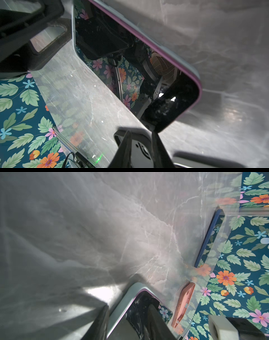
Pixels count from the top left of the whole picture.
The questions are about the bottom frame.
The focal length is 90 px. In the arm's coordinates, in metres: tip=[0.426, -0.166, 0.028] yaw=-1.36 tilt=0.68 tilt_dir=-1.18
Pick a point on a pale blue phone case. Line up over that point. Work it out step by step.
Pale blue phone case: pixel (126, 298)
Going straight down, the gripper lands at: (126, 308)
Error right in the picture ≈ 0.004 m
Error up in the picture ≈ 0.006 m
Picture right, in the arm's axes = (cos(yaw), sin(yaw)) = (cos(-1.36), sin(-1.36)) = (0.209, -0.978)
Picture up, in the arm's axes = (-sin(yaw), cos(yaw)) = (0.978, 0.209)
Move = error right × picture right + error up × picture up = 0.004 × (0.209, -0.978) + 0.006 × (0.978, 0.209) = (0.007, -0.003) m
New position = tip + move = (0.426, -0.166) + (0.007, -0.003) = (0.433, -0.169) m
Distance to move = √(0.007² + (-0.003)²) = 0.008 m
Already lined up (within 0.02 m)? 0.008 < 0.02, so yes
